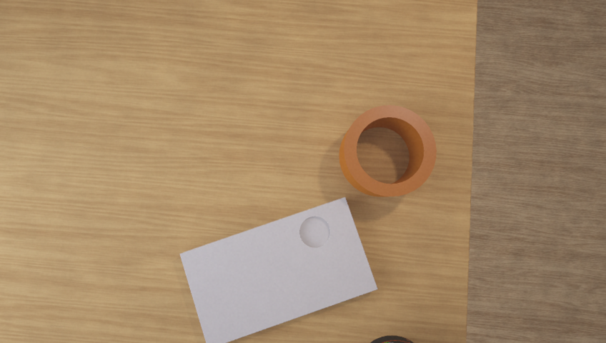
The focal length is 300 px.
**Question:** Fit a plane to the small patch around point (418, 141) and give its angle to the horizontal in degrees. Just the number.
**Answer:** 89

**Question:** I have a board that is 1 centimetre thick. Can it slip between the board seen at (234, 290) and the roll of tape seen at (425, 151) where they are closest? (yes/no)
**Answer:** yes

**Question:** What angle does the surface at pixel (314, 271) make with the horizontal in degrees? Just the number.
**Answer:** 0

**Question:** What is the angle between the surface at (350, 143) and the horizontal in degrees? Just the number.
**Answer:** 0

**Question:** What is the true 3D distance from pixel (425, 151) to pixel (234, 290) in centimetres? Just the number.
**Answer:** 27

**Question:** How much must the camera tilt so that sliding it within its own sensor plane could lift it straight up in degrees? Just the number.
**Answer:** 85

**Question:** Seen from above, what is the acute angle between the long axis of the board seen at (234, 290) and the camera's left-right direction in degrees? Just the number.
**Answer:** 19

